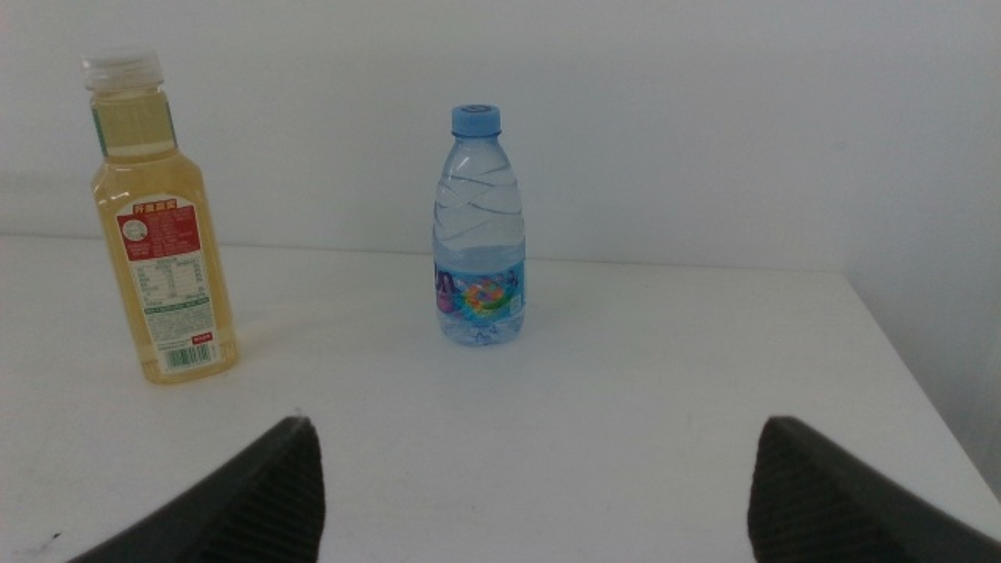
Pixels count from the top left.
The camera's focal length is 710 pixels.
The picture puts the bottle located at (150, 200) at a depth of 41 cm.
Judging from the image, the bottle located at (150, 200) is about 20 cm long.
